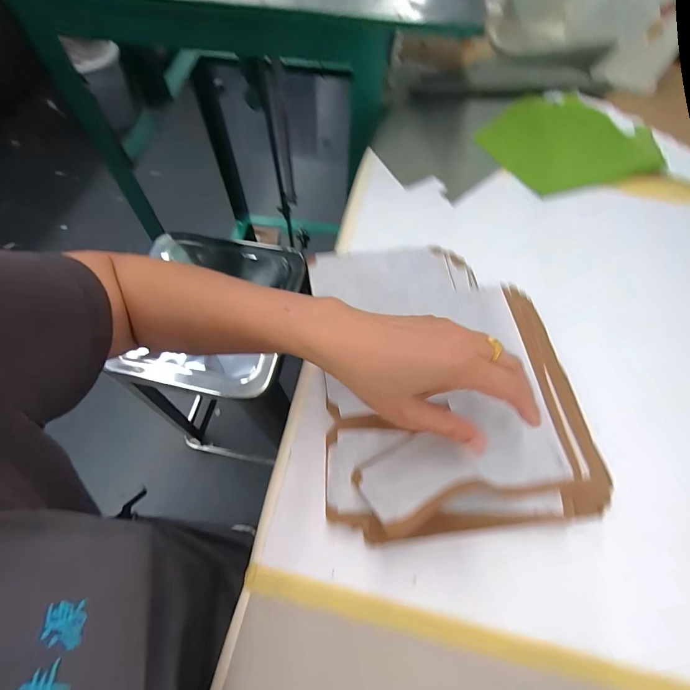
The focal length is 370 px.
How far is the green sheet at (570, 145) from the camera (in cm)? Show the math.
Endpoints: (490, 157), (649, 128)
True span ≈ 22.7 cm
Span in the image = √((649 - 490)² + (157 - 128)²) = 162 px
Depth = focal length · true span / span in the image = 370 · 22.7 / 162 = 51.8 cm
